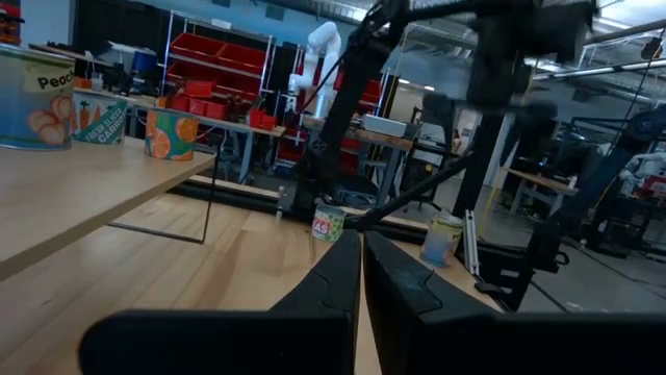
**Question:** Find which of the surface at (x=93, y=169) and the surface at (x=230, y=140) lies farther from the camera.
**Answer:** The surface at (x=230, y=140).

**Question:** Find which of the surface at (x=289, y=249) and the surface at (x=280, y=61) lies farther from the camera.
**Answer:** The surface at (x=280, y=61).

**Question:** Find which of the surface at (x=363, y=183) and the surface at (x=261, y=302) lies farther from the camera.
**Answer:** The surface at (x=363, y=183).

**Question:** For this image, determine the depth of the surface at (x=91, y=45).
**Answer:** 11.7 feet.

**Question:** Measure the straight-line distance from the surface at (x=93, y=169) to the surface at (x=363, y=183).
**Answer:** 9.0 feet.

